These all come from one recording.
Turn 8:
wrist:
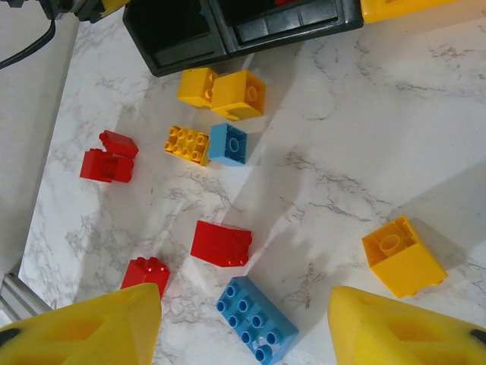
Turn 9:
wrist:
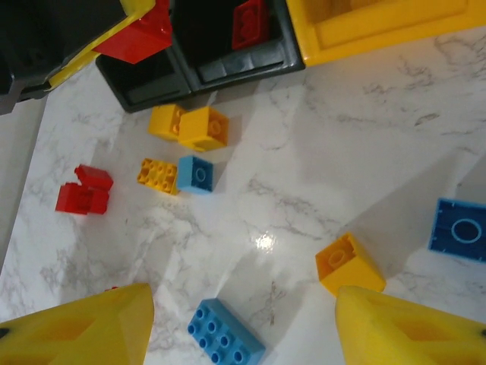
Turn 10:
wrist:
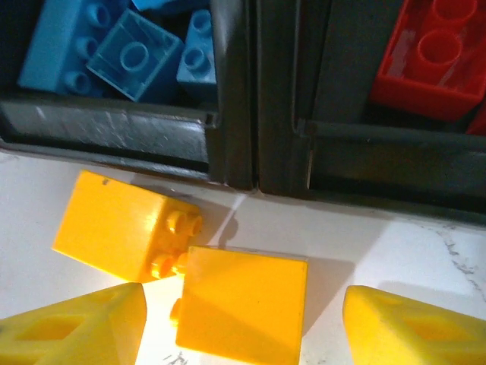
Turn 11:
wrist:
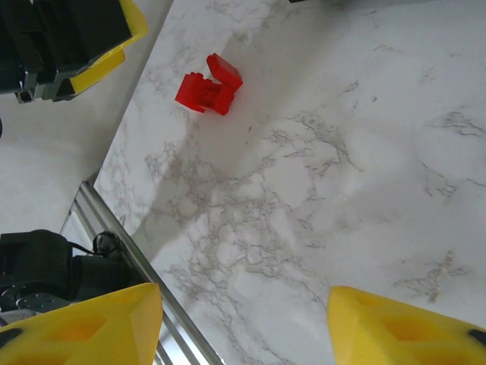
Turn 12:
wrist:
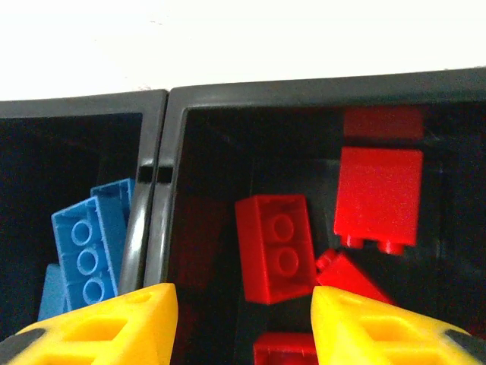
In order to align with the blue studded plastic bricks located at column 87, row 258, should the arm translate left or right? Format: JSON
{"result": "left"}

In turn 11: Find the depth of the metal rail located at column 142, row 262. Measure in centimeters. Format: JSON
{"result_cm": 41.1}

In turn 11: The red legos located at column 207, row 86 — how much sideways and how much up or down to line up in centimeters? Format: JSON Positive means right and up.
{"right_cm": -4.9, "up_cm": 2.8}

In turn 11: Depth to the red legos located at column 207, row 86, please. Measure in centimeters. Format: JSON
{"result_cm": 37.7}

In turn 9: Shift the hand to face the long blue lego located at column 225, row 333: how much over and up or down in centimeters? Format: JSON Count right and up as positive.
{"right_cm": -1.5, "up_cm": -13.4}

